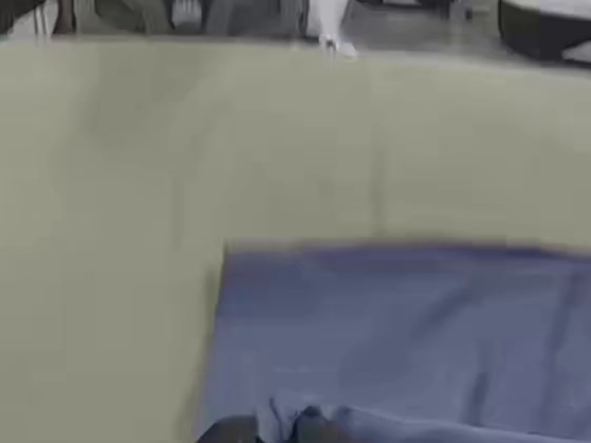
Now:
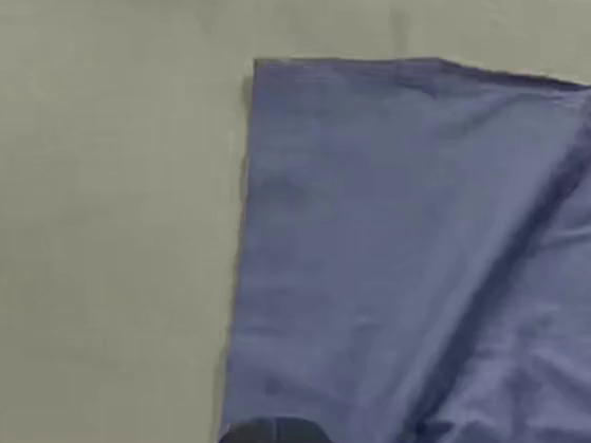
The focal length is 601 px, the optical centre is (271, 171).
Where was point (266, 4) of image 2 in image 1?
[240, 165]
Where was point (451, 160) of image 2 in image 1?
[428, 374]
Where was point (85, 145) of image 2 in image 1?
[51, 366]
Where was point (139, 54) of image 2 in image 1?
[106, 240]
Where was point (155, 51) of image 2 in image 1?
[124, 235]
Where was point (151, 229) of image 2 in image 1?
out of view
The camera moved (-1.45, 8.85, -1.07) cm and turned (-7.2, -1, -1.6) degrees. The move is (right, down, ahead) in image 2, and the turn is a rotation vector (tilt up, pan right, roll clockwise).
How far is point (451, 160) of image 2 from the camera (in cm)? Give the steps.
In image 1: (428, 374)
Lens distortion: too large to triangulate
Estimated depth: about 36.6 cm
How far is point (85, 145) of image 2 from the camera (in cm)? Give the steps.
In image 1: (51, 366)
Lens distortion: too large to triangulate
Estimated depth: about 36.9 cm
